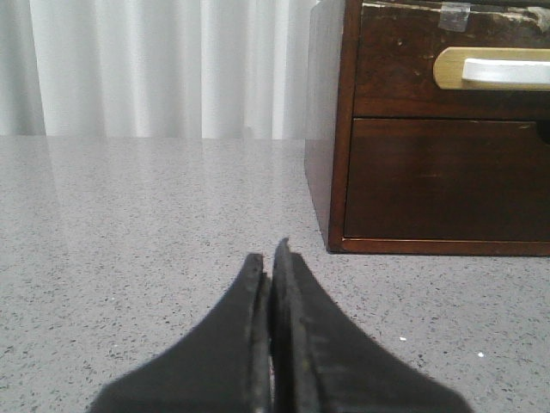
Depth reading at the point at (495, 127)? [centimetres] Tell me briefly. Close to 32.1cm.
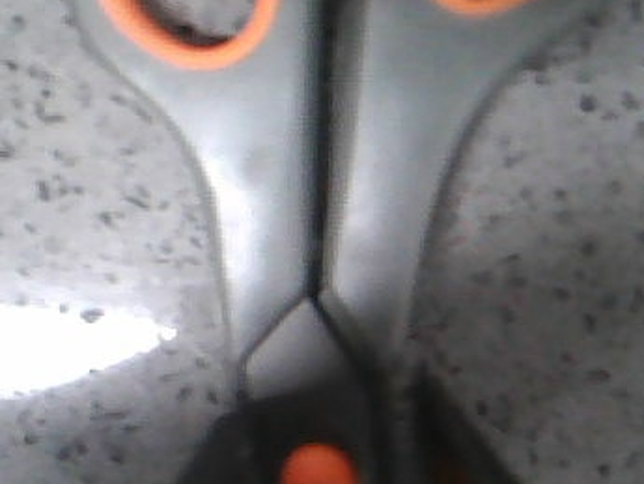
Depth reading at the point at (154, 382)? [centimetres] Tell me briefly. Close to 12.6cm.
